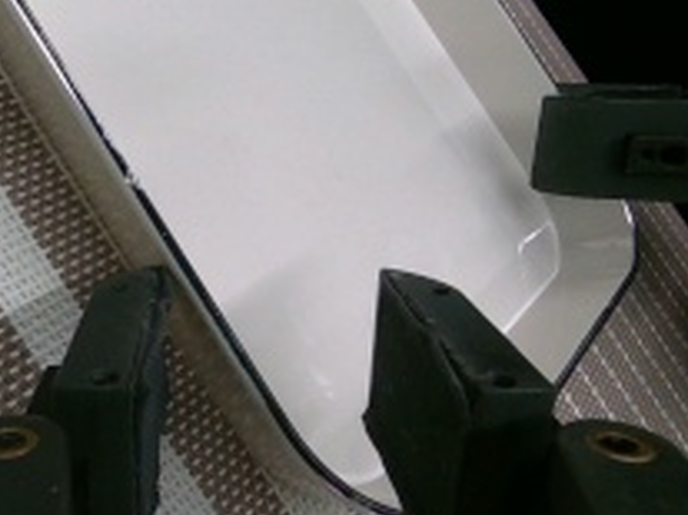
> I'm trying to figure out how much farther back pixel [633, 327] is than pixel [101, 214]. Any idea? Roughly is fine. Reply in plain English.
It's 12 cm deeper.
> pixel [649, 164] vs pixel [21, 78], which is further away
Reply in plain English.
I think pixel [649, 164].
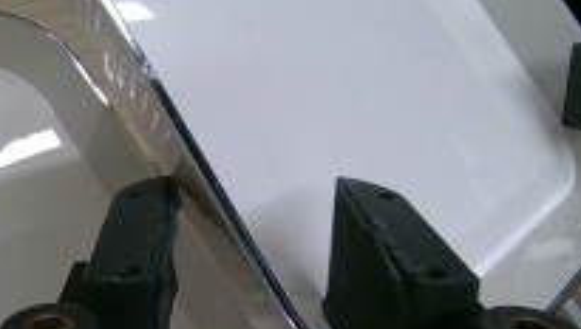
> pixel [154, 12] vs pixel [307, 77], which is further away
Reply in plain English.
I think pixel [307, 77].
